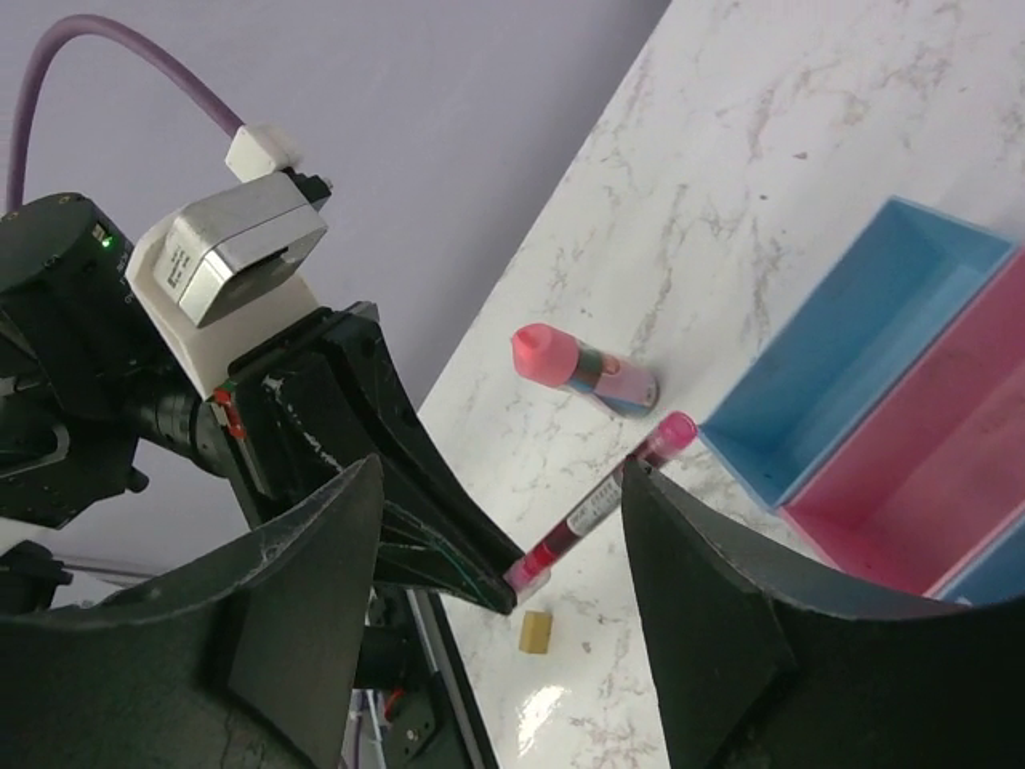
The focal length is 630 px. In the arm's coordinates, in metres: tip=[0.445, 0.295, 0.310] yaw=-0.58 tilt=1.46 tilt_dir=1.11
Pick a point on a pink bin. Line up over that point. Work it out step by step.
Pink bin: pixel (923, 484)
Spot straight below the gripper: (929, 617)
Gap right in the image ≈ 0.019 m
Gap up in the image ≈ 0.066 m
Image right, in the arm's axes = (cos(yaw), sin(yaw)) = (cos(-0.58), sin(-0.58)) = (0.836, -0.548)
Image up, in the arm's axes = (-sin(yaw), cos(yaw)) = (0.548, 0.836)
Move = gap right * image right + gap up * image up = 0.019 * (0.836, -0.548) + 0.066 * (0.548, 0.836) = (0.052, 0.045) m
New position = tip + move = (0.445, 0.295) + (0.052, 0.045) = (0.497, 0.340) m
Distance to move = sqrt(0.052^2 + 0.045^2) = 0.069 m
Already lined up (within 0.02 m)? 0.069 >= 0.02, so no
